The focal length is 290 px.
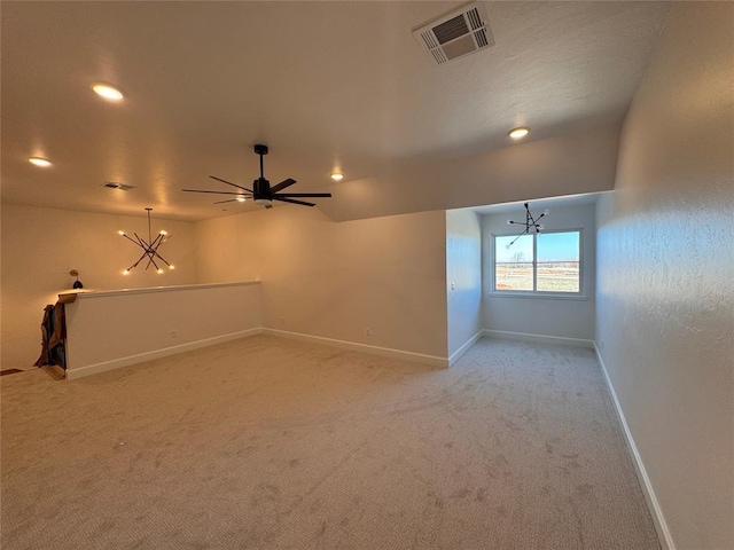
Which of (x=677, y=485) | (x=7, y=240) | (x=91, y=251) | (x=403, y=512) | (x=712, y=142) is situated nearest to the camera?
(x=712, y=142)

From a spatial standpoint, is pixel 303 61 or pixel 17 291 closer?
pixel 303 61

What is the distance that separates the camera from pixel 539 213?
5.23 meters

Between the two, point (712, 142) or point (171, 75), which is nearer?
point (712, 142)

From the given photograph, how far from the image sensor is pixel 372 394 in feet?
10.8

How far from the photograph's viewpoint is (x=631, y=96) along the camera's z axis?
2053mm

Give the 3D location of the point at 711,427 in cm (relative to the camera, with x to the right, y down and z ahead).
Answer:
(125, 56, 106)

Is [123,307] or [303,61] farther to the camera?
[123,307]

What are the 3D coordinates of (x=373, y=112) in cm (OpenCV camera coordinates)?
(5, -125, 223)

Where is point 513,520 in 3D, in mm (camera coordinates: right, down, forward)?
(841, 1415, 1672)

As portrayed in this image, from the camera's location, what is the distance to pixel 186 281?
7.43 m

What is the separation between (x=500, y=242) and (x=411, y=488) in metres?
4.92

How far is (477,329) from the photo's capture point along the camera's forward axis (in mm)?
5543

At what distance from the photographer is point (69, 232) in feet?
18.4

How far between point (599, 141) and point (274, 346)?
523 centimetres

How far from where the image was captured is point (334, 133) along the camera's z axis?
2572mm

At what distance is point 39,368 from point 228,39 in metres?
5.46

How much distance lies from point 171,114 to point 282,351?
3743 mm

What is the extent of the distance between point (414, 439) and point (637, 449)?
1557 mm

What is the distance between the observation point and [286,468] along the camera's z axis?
7.00ft

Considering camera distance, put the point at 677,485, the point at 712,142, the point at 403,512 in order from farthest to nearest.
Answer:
the point at 403,512 → the point at 677,485 → the point at 712,142

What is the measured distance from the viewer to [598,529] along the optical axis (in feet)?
5.27

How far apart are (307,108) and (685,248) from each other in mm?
2317
